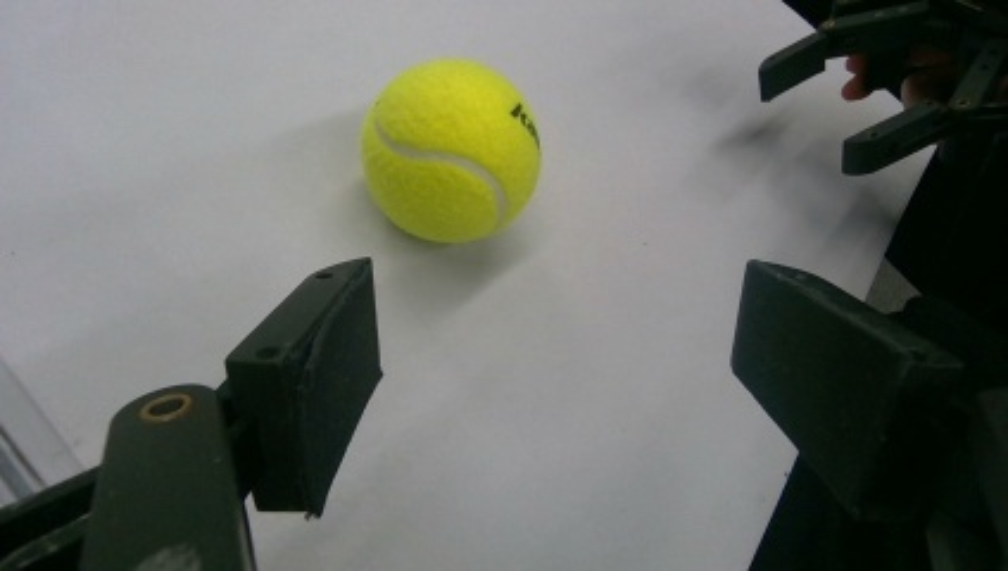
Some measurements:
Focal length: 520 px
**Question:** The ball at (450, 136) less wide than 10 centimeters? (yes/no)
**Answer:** Yes.

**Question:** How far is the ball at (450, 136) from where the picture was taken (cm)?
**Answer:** 16 centimeters.

